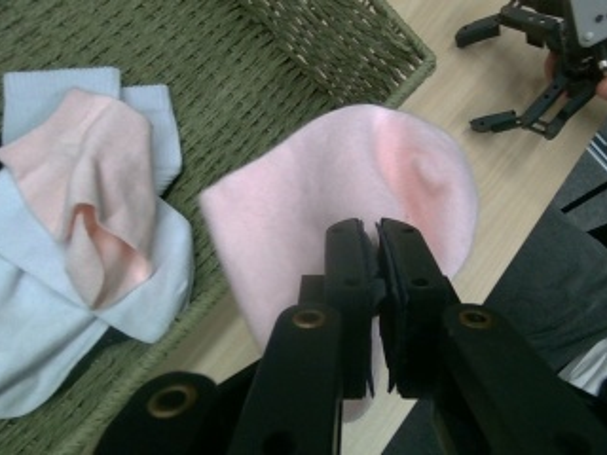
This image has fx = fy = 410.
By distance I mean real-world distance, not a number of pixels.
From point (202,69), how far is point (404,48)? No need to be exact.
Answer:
I'd say 6 inches.
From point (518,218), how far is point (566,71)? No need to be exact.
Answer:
I'd say 5 inches.
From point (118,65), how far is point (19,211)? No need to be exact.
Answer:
I'd say 5 inches.
